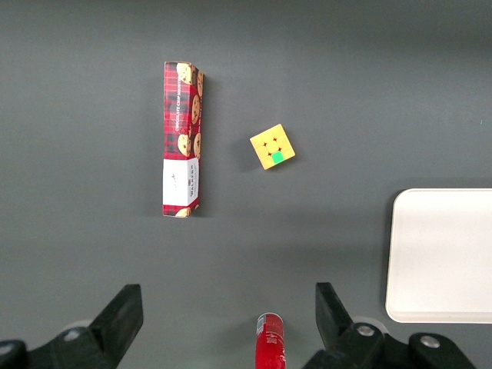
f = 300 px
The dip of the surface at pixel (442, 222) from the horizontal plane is 2 deg.
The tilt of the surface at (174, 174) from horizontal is 2 deg.
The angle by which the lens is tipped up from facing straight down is 8 deg.
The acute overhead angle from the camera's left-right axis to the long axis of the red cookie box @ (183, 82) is 86 deg.
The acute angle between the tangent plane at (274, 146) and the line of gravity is 86 deg.
